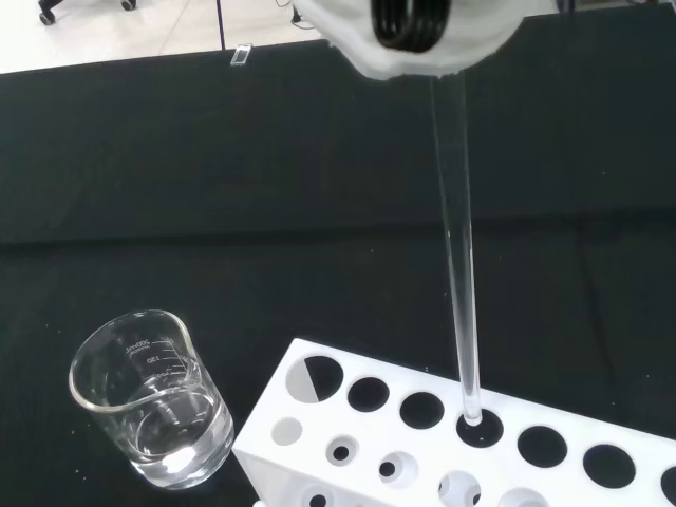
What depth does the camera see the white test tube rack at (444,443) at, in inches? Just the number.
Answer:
12.0
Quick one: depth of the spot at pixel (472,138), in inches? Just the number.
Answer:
24.1
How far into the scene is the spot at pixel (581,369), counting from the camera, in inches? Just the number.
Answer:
16.7
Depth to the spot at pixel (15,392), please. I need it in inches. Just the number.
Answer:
18.9
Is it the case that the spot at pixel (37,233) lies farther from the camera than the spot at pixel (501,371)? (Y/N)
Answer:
Y
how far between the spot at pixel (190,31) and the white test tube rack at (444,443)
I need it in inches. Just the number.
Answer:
97.8
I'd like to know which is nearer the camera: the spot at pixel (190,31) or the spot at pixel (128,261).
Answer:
spot at pixel (128,261)
